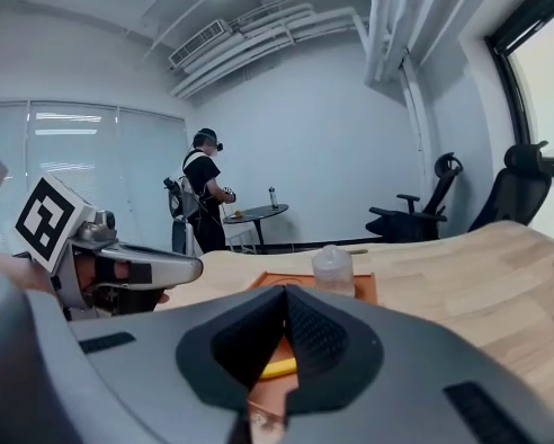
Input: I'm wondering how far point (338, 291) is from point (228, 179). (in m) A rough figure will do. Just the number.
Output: 2.5
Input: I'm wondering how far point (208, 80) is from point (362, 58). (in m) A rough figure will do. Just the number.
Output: 2.0
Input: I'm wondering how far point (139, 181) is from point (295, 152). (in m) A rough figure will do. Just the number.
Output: 2.0
